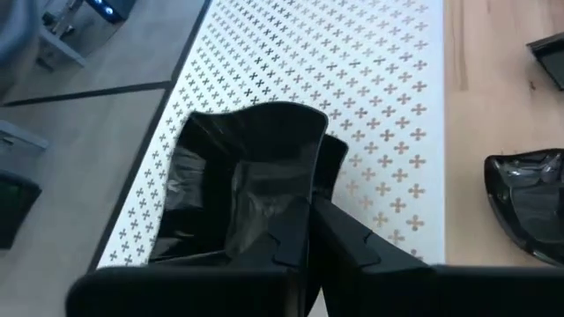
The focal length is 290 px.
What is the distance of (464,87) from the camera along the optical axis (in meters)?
0.297

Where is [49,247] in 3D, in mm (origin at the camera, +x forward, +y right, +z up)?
(1781, -1477, -546)

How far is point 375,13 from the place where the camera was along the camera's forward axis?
0.203 meters

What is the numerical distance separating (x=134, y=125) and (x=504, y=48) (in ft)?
6.938

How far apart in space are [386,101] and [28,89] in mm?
4023

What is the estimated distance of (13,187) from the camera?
6.418ft

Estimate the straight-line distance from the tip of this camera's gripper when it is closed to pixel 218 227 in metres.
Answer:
0.060

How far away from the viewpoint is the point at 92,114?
89.55 inches

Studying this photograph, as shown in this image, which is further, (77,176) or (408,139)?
(77,176)

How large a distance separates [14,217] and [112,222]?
36.38 inches

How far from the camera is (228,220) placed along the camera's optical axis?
0.146 meters

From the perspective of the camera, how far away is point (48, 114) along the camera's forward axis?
8.462 feet

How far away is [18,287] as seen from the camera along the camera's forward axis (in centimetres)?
172.7

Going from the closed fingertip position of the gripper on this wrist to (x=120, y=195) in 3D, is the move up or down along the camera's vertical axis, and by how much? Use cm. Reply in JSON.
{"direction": "down", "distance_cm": 19.2}

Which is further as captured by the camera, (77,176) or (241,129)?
(77,176)

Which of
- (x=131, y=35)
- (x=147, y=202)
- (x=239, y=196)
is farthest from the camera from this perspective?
(x=131, y=35)

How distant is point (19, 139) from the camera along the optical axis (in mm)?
2261

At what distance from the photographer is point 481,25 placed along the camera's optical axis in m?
0.320

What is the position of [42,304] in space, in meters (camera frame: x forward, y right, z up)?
(1.595, -1.360, -0.806)

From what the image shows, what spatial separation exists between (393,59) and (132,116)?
7.207 ft

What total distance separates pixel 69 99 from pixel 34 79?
3.084ft

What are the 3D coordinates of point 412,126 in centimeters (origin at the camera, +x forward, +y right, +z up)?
(15.5, 7.0, 1.9)

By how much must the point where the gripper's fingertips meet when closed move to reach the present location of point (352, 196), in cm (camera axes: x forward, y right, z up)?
(4.2, 2.6, 0.0)

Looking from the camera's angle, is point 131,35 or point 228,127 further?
point 131,35

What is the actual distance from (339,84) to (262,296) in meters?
0.171

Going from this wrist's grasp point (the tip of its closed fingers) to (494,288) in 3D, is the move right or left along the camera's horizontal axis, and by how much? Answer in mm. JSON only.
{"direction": "right", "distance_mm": 17}

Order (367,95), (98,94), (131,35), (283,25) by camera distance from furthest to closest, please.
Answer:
(131,35), (98,94), (283,25), (367,95)
